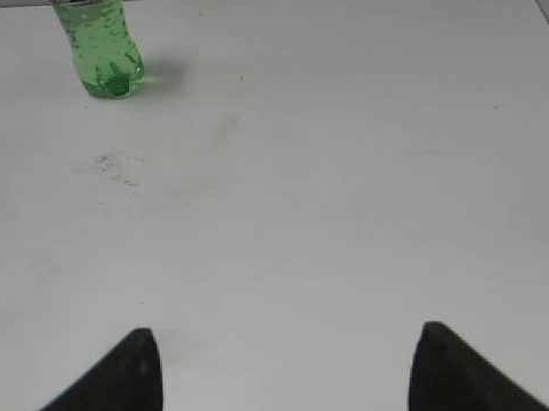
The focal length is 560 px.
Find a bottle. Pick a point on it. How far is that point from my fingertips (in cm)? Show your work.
Where the fingertips would meet: pixel (288, 373), depth ~ 12.1 cm
Bottle: pixel (108, 62), depth ~ 50.7 cm
Forward = object depth - fingertip depth = 50.7 - 12.1 = 38.6 cm
Right of the fingertips ~ -16.4 cm
Down from the fingertips ~ -19.7 cm
Straight-line distance = sqrt(forward**2 + right**2 + down**2) = sqrt(38.6**2 + (-16.4)**2 + (-19.7)**2) = 46.3 cm
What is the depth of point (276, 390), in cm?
35.5
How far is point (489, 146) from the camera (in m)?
0.480
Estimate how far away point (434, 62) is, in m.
0.552
